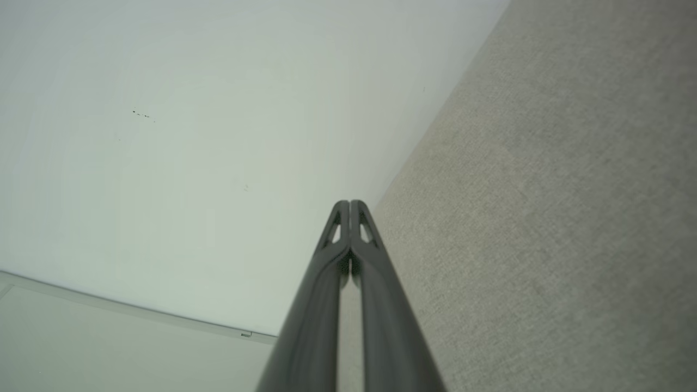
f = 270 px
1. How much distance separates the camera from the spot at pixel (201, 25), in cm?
43.8 centimetres
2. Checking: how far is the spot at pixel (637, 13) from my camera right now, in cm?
15.1 centimetres
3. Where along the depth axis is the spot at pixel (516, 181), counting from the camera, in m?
0.194 metres
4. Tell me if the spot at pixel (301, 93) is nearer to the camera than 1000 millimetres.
yes
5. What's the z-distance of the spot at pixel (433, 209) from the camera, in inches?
11.2 inches
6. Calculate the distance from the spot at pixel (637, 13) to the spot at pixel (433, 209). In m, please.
0.204 metres
